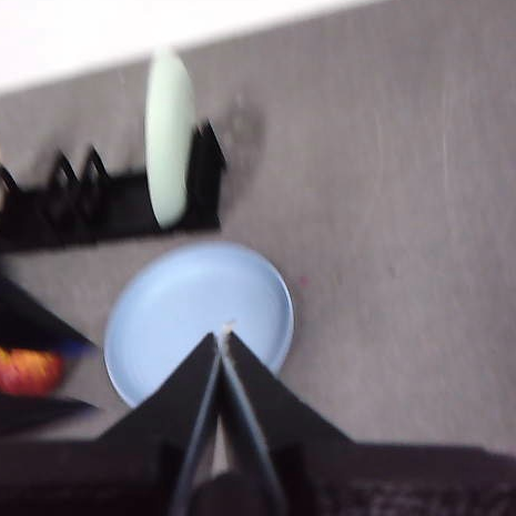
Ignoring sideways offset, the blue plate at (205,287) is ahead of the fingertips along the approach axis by 38.6 cm.
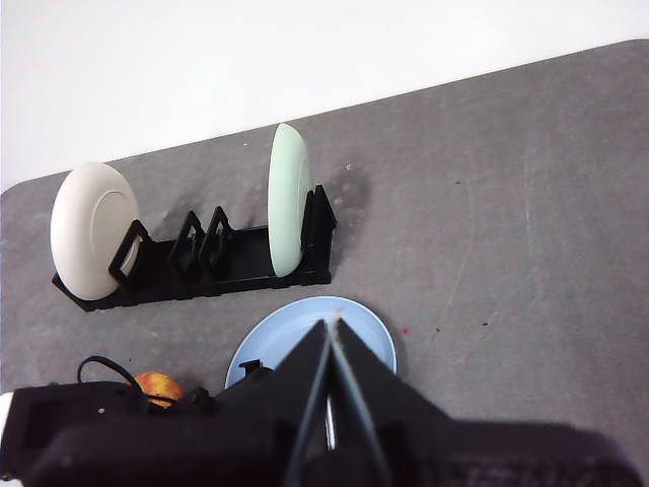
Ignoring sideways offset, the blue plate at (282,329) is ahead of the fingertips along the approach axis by 37.6 cm.
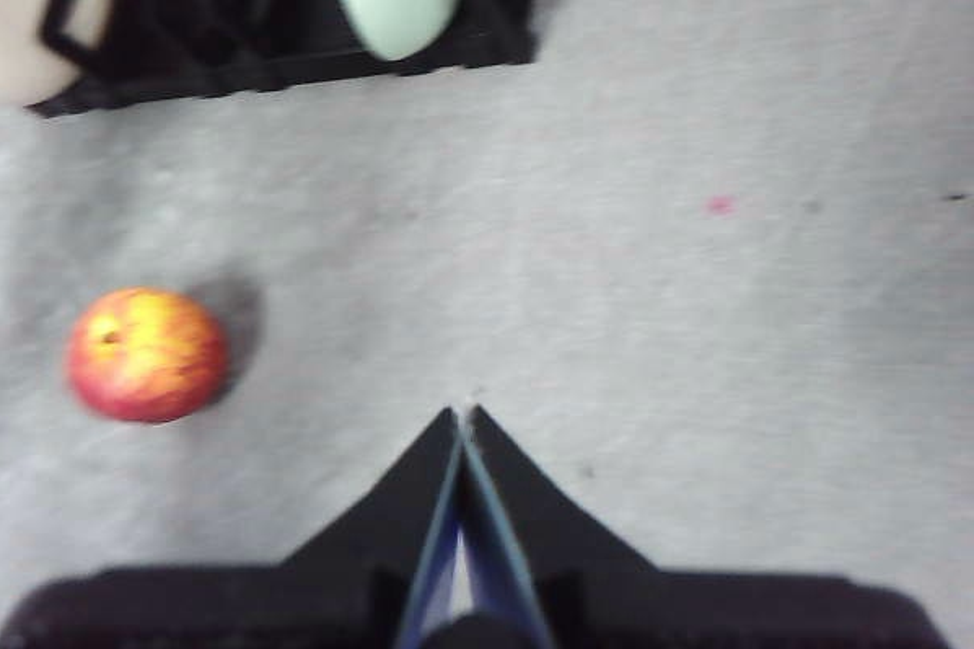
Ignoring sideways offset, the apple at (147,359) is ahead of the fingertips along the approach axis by 21.8 cm.
